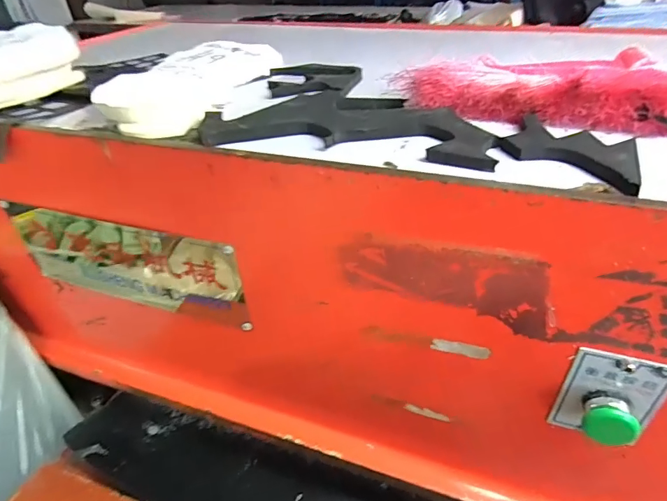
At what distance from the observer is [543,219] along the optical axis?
0.232 m

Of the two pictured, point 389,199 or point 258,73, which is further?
point 258,73

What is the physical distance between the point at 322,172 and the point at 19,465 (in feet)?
1.889

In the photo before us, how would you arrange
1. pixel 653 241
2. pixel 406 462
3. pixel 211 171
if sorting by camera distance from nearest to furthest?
1. pixel 653 241
2. pixel 211 171
3. pixel 406 462

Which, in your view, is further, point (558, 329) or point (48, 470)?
point (48, 470)

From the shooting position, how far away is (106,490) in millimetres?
512

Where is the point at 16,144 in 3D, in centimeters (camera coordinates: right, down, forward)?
(-27.1, -9.1, 35.5)

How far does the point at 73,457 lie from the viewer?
53.1 cm

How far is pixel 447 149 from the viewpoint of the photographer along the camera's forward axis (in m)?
0.264

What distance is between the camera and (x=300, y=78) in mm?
442

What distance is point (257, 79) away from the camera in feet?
1.509

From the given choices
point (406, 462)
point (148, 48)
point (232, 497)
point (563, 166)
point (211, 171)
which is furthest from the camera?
point (148, 48)

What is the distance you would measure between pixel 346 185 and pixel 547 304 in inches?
6.01

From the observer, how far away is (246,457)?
54.9 cm

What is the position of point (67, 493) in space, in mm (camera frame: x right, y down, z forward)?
(-324, 296, 513)

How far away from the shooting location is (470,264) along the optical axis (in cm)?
27.1

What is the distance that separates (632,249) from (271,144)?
0.244m

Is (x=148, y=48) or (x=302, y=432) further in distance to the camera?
(x=148, y=48)

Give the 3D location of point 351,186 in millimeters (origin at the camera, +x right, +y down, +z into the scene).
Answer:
(12, -42, 268)

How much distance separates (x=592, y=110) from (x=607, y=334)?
0.159 m

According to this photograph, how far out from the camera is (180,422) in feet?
1.956

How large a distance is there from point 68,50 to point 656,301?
0.571m

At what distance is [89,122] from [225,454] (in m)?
0.433
